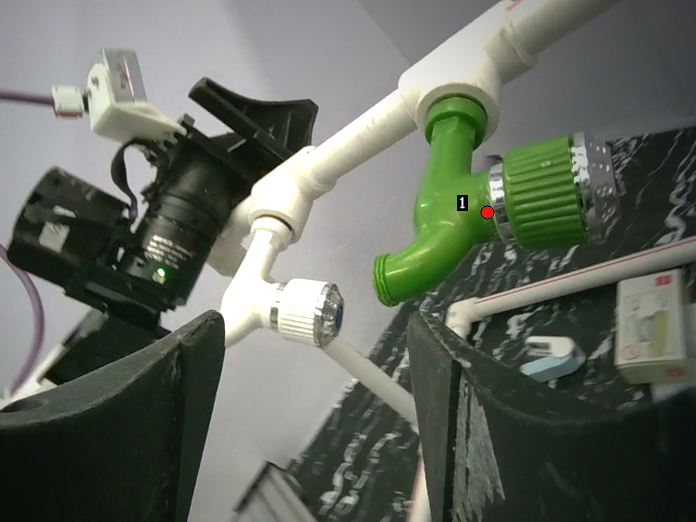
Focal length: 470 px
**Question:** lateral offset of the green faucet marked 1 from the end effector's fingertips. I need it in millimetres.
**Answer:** 59 millimetres to the right

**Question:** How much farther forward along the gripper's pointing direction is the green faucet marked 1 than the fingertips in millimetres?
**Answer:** 35 millimetres

